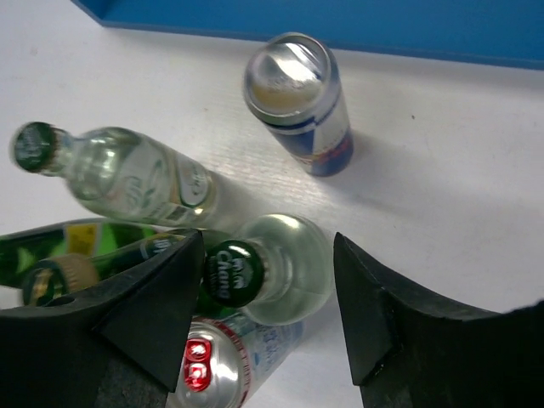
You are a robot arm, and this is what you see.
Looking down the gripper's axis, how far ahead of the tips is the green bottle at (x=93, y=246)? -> Still 1.6 in.
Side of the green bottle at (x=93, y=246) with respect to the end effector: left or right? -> Looks like left.
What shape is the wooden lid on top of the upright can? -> There's no wooden lid; its top is metal
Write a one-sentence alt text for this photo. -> A black gripper reaches over a group of glass bottles and drink cans on a white surface.
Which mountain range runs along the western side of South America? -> The Andes
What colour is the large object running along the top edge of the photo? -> Blue
